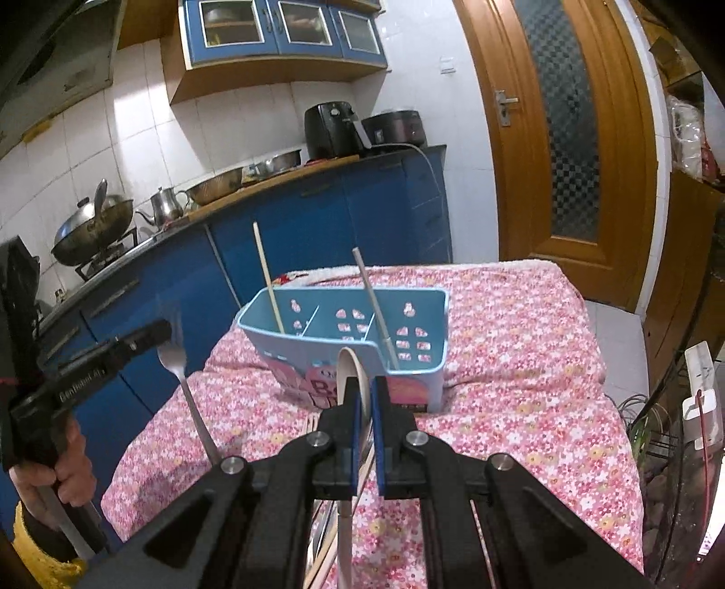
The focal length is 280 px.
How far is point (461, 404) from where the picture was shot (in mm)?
265

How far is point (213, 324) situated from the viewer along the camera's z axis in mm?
654

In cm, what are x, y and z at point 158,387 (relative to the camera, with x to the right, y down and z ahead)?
(-52.4, 18.5, 55.4)

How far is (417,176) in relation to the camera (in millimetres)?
1151

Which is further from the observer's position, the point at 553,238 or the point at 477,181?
the point at 477,181

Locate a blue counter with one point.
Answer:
(317, 217)

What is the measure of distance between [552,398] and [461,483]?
0.229 m

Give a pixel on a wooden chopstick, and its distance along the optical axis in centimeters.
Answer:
(268, 281), 28.2 centimeters

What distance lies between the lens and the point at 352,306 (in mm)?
269

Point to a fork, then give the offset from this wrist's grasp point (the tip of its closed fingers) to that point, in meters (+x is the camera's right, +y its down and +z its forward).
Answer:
(174, 362), offset (-0.153, 0.002, 0.055)

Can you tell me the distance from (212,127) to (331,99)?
0.738 m

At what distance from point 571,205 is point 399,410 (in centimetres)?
141.6

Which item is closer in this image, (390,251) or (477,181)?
(390,251)

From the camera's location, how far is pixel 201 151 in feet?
2.856

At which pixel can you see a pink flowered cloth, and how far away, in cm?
[521, 385], 25.5 cm

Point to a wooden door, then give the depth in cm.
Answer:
(534,217), 111.9 cm

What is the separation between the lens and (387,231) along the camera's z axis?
1.090 meters

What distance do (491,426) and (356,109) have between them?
1.820 metres

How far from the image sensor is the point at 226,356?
413 mm

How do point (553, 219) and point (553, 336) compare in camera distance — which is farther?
point (553, 219)

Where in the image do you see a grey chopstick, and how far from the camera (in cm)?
[371,295], 24.6 cm

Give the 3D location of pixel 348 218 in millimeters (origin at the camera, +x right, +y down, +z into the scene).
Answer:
(-50, -337, 923)

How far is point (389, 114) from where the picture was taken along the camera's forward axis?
42.51 inches
